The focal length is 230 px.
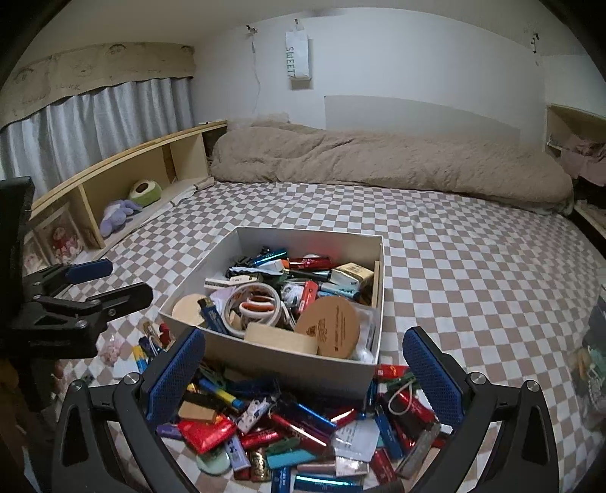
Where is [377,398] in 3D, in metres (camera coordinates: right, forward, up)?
(0.097, 0.267, -0.187)

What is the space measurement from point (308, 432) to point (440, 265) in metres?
0.471

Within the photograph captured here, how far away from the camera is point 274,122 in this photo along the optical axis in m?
1.046

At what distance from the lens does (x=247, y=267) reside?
40.7 centimetres

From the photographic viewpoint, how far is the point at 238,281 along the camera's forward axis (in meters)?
0.386

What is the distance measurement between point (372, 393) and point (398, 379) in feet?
0.133

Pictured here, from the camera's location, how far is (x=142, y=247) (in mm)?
635

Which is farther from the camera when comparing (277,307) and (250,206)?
(250,206)

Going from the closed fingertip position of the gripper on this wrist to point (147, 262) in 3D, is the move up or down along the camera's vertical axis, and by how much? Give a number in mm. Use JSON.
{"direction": "up", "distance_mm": 30}

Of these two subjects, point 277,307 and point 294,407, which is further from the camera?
point 277,307

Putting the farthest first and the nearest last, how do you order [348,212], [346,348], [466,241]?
[348,212]
[466,241]
[346,348]

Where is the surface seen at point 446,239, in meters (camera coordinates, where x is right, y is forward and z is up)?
(0.407, 0.587, 0.062)

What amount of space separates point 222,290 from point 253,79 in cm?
130.1

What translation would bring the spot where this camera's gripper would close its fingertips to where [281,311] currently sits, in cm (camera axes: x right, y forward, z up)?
(-3.4, 18.9, -3.4)

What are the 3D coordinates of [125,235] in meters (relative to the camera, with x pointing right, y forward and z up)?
(-0.674, 0.687, 0.095)

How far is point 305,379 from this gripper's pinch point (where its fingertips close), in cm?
17.3

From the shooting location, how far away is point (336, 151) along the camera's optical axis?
38.55 inches

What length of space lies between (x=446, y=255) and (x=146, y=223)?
1.033 m

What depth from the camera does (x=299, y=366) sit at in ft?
0.810

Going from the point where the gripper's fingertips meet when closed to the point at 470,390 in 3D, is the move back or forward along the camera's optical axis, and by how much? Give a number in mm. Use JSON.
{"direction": "back", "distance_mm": 71}

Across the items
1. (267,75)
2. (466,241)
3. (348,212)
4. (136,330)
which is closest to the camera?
(136,330)

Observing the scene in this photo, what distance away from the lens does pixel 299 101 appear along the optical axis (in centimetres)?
108.6

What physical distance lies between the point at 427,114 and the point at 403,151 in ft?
1.175

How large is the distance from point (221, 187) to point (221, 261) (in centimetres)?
70.9

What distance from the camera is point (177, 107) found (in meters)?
1.079

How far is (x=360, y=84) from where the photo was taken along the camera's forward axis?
0.943 metres

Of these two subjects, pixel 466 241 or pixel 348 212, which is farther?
pixel 348 212
